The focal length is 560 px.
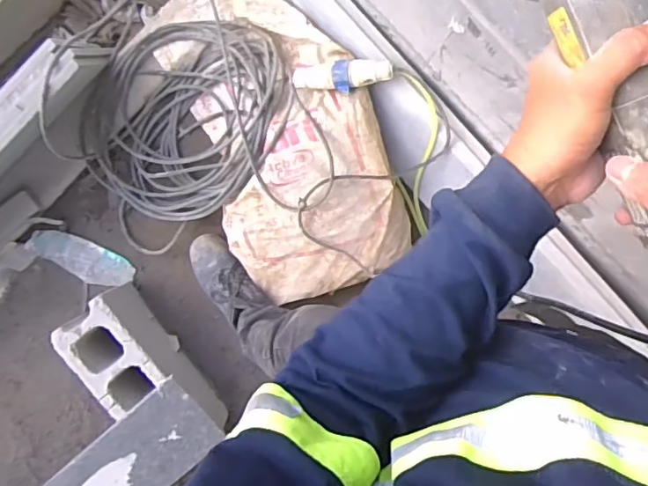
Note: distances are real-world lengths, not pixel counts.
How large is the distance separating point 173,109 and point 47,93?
1.028 feet

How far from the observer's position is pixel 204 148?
4.324 feet

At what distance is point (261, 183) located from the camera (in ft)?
3.833

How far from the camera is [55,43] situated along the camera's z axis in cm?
105.9

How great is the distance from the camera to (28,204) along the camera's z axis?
138.4 cm

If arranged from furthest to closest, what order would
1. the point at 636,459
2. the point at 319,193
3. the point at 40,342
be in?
1. the point at 40,342
2. the point at 319,193
3. the point at 636,459

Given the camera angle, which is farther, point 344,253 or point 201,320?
point 201,320

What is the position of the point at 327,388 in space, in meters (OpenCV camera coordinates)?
(0.002, 0.092, 0.354)

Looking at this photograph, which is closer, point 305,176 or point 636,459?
point 636,459

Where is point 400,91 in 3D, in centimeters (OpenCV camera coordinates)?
(15.0, -29.9, 110.5)

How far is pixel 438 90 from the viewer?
1.078 metres

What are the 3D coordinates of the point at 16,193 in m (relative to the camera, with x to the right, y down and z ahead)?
(-0.724, -0.117, 1.323)

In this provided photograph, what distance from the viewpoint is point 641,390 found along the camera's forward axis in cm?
32.9

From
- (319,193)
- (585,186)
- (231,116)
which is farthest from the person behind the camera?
(231,116)

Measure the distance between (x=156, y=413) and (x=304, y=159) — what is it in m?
0.604

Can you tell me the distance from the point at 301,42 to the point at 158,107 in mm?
376

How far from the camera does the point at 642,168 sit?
0.330m

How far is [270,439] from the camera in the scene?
303mm

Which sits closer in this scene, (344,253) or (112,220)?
(344,253)

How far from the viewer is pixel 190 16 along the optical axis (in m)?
1.268

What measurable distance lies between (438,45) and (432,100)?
18.9 centimetres

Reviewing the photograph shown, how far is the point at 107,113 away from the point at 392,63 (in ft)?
2.240

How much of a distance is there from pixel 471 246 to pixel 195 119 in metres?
1.089
